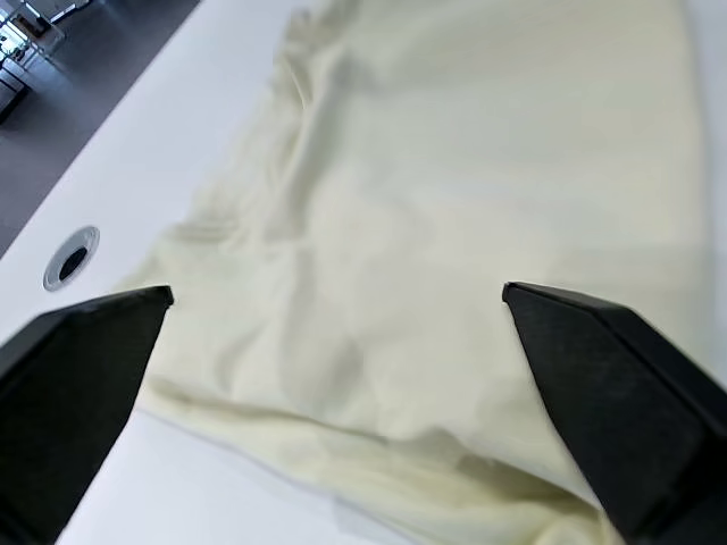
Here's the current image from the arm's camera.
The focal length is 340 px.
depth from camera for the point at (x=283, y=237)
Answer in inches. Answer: Looks like 8.0 in.
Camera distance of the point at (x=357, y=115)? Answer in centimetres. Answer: Roughly 22.7 cm.
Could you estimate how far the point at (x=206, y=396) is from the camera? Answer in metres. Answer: 0.176 m or so.
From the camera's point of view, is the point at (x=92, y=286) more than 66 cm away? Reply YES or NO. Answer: NO
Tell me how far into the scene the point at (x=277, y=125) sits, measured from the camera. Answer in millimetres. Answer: Looks like 272 mm.
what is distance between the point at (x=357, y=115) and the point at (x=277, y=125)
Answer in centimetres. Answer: Straight line: 7.9 cm.
